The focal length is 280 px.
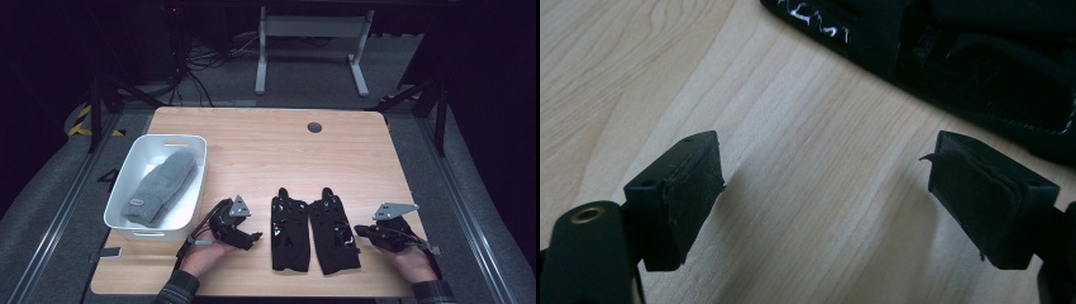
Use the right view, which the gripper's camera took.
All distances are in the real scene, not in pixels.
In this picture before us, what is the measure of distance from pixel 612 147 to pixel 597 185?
16 mm

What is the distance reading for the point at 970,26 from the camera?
11.7 cm

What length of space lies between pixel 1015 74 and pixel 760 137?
0.349 ft

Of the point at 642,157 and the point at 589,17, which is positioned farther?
the point at 589,17

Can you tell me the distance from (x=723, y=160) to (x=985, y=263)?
0.103 metres

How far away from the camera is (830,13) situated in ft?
0.417

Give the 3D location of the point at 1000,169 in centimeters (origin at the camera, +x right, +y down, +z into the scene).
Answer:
(4.7, 0.4, 6.6)

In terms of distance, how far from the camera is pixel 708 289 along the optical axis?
0.301 feet

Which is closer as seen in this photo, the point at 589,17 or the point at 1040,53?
the point at 1040,53

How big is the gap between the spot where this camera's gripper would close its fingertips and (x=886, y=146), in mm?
23

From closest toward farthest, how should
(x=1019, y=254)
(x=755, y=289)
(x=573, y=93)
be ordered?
(x=1019, y=254), (x=755, y=289), (x=573, y=93)

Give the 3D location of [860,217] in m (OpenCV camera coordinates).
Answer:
(0.019, 0.024, 0.101)

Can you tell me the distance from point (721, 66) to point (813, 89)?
44mm

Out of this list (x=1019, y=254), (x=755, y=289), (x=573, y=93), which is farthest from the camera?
(x=573, y=93)

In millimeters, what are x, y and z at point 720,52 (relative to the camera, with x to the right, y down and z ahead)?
(-42, -47, 129)

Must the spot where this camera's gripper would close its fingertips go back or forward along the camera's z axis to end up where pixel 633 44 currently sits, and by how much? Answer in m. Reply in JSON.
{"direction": "forward", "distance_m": 0.019}

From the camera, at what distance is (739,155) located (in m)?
0.110

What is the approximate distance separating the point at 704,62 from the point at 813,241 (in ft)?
0.306

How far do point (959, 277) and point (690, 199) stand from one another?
0.092m

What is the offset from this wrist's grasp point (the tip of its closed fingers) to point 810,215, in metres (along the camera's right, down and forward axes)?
(-0.009, 0.021, -0.010)

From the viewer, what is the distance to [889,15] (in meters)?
0.121

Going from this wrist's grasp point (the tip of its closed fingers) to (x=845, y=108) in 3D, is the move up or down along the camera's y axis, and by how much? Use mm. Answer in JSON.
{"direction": "up", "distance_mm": 21}

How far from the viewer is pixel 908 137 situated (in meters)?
0.113

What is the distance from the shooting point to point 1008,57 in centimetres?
11.1

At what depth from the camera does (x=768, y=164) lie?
10.8cm

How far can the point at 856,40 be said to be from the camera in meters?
0.123

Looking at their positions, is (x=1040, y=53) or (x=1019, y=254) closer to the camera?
(x=1019, y=254)
